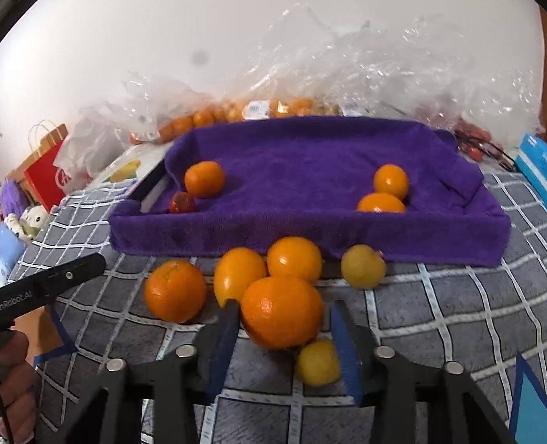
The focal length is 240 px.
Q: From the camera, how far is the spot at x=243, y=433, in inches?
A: 3.2 in.
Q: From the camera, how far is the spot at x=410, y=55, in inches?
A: 9.0 in.
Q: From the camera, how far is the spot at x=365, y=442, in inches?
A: 2.7 in.
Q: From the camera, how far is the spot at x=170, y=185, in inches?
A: 10.2 in.
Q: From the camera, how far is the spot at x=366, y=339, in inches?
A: 3.0 in.
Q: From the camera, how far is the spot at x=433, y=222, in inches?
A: 5.1 in.
